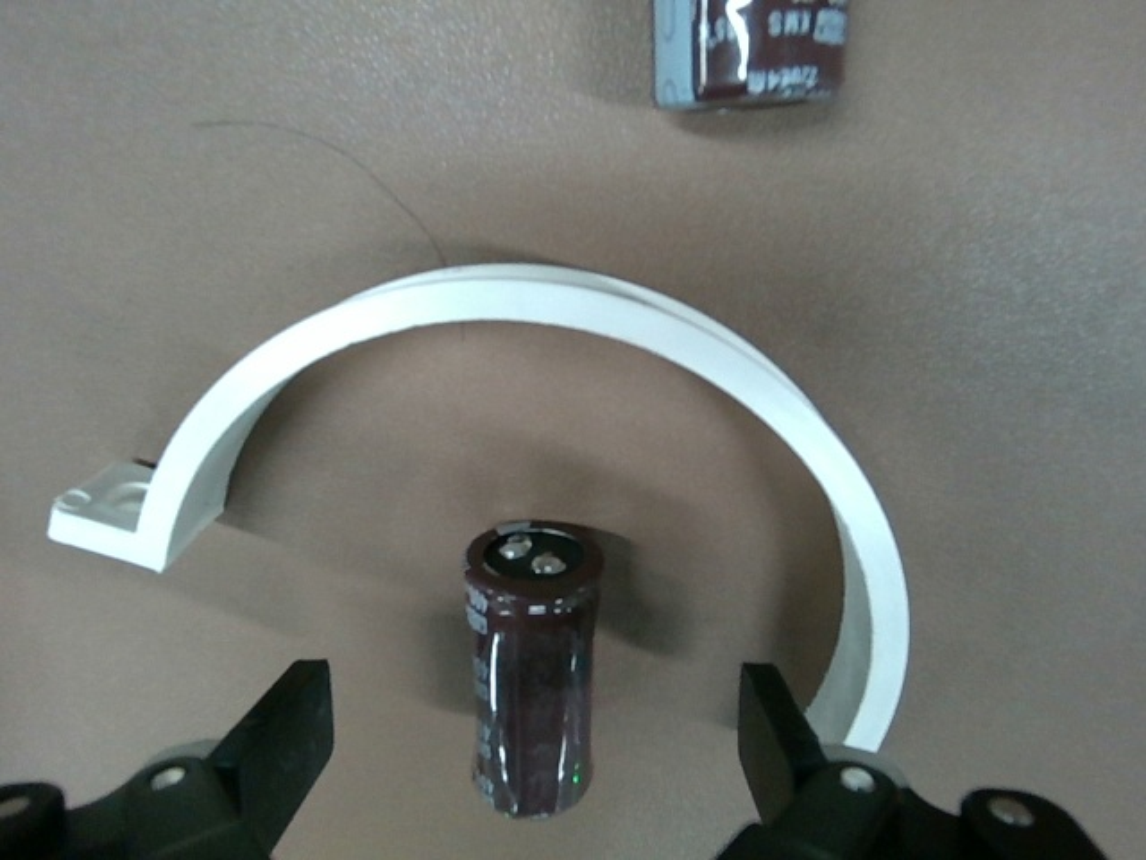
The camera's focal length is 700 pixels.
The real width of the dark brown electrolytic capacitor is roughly 25 mm.
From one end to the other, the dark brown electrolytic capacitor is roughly 67 mm.
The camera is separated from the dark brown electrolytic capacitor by 142 mm.
